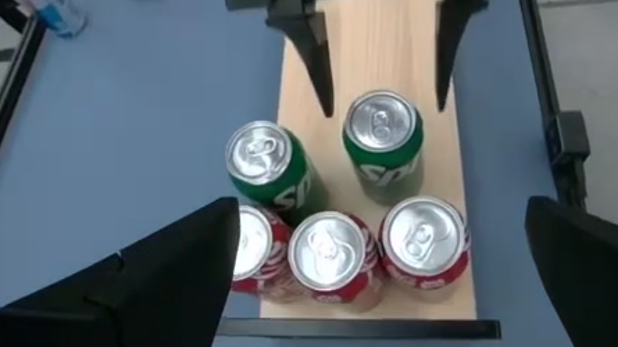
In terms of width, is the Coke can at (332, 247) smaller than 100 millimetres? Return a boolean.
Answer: True
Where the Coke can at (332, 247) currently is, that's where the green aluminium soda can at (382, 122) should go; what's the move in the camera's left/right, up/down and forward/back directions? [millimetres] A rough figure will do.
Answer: Left: 37 millimetres / down: 86 millimetres / back: 32 millimetres.
